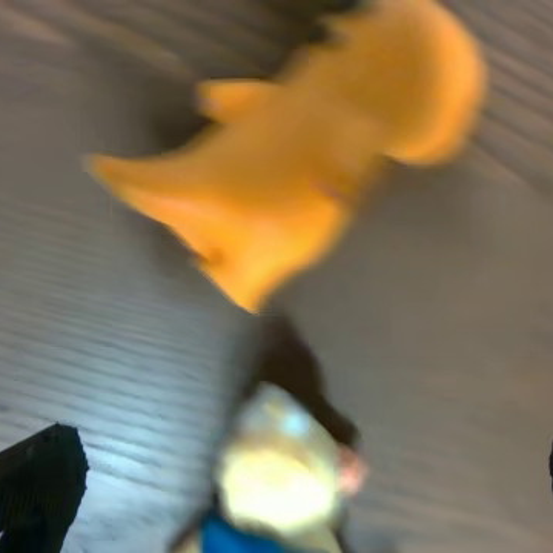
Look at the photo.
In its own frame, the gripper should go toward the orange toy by 1.8 cm to the left and 2.5 cm up.
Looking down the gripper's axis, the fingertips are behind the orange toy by 9.1 cm.
